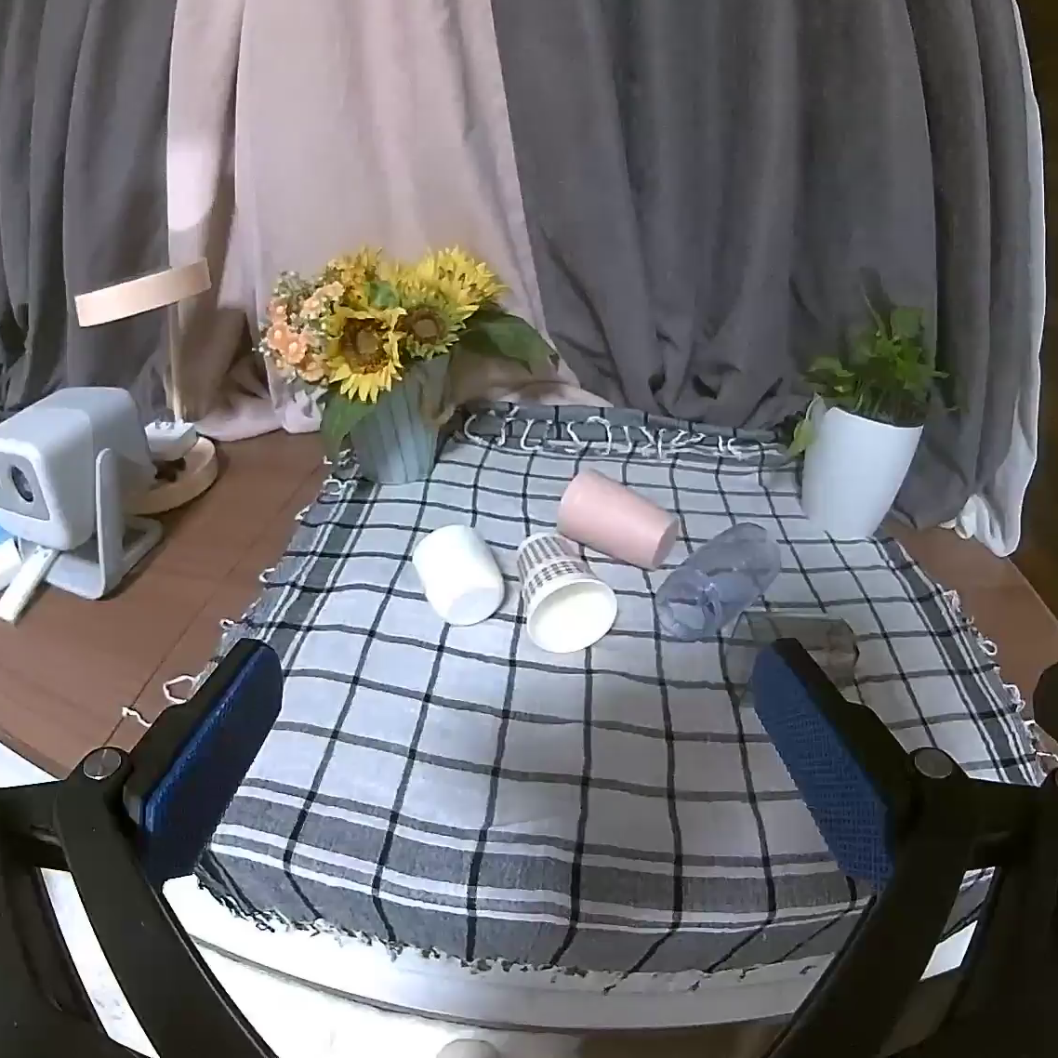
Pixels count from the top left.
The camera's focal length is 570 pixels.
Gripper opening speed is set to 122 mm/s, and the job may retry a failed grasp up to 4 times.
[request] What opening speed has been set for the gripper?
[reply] The gripper opening speed is set to 122 mm/s.
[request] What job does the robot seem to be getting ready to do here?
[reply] Picking up the cups
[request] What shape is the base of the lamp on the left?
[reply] Round, like a disc
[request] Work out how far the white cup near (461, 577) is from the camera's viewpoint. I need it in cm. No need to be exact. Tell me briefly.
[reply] Roughly 45 centimeters from the viewpoint.
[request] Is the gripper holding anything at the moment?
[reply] No, its jaws look empty
